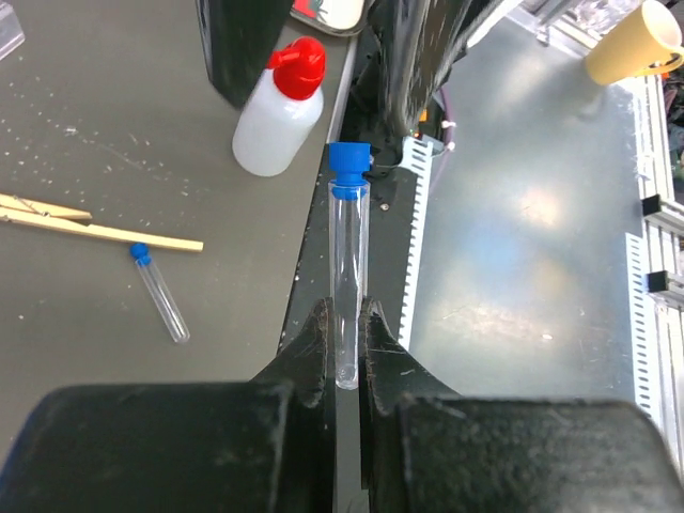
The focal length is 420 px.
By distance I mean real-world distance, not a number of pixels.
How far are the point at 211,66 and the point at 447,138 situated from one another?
44.8cm

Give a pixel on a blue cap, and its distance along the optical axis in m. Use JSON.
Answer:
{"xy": [347, 162], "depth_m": 0.125}

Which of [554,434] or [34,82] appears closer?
[554,434]

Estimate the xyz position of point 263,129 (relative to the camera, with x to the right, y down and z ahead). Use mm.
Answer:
(-68, -103, 338)

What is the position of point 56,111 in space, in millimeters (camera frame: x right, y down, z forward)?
(-244, -122, 345)

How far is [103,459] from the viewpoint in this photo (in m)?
0.03

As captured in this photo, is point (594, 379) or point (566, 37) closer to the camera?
point (594, 379)

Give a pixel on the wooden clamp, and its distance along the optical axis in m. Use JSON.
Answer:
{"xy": [97, 230], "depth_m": 0.323}

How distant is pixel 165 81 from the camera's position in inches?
15.37

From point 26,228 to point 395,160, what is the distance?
344 millimetres

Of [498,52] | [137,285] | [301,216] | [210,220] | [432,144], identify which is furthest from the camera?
[498,52]

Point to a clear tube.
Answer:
[347, 268]

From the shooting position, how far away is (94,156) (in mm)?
349

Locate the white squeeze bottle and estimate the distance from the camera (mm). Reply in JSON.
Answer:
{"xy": [279, 107], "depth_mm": 314}

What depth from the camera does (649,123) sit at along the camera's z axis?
0.73m

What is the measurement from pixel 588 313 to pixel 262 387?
1.996ft

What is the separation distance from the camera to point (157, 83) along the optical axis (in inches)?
15.23

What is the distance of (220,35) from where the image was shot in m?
0.10

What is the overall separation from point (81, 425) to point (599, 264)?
2.175ft

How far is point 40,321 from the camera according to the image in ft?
1.00

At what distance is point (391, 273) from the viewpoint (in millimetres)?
436
